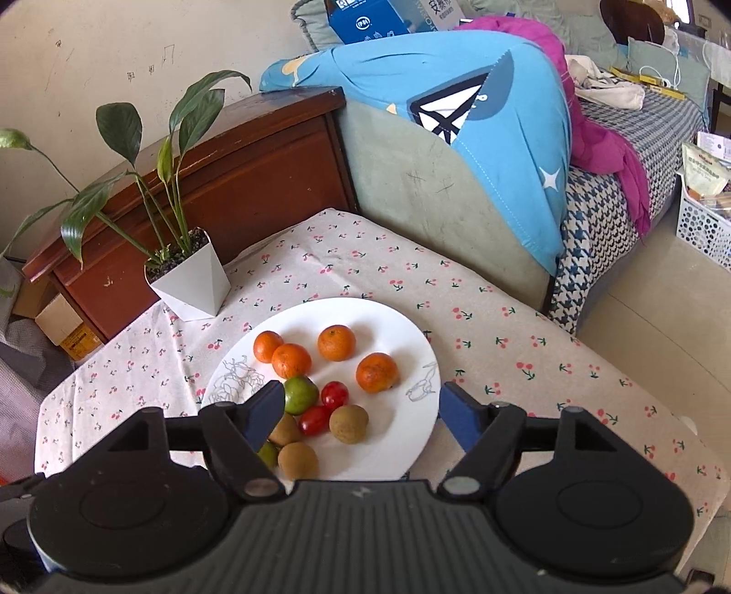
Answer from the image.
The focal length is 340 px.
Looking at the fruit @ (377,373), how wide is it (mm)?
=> 31 mm
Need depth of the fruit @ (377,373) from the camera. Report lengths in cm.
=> 23.9 cm
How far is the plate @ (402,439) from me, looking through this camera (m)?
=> 0.217 m
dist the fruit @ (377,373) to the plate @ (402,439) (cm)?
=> 5.0 cm
